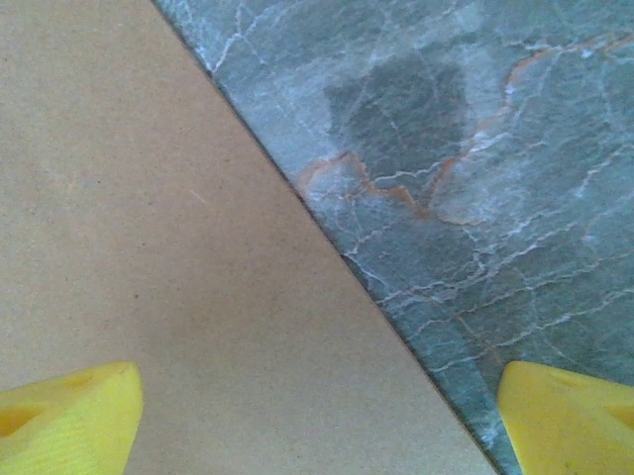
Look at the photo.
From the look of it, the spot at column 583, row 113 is 7.4 centimeters from the camera.
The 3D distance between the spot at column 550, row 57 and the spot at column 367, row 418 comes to 9.0 centimeters.
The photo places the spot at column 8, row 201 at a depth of 9.8 centimeters.
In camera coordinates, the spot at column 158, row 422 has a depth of 10.9 centimeters.
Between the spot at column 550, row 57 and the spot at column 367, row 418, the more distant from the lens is the spot at column 367, row 418.
